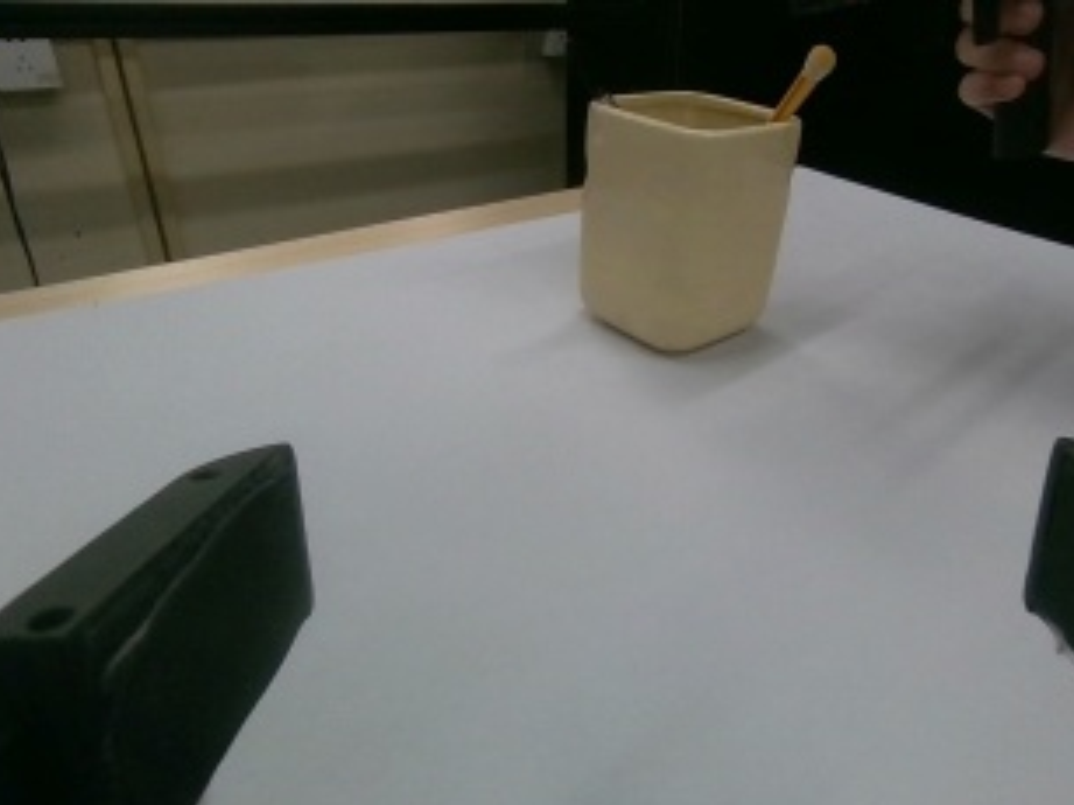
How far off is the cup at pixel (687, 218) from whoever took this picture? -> 337 millimeters.
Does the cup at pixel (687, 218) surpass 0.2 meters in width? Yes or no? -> No.
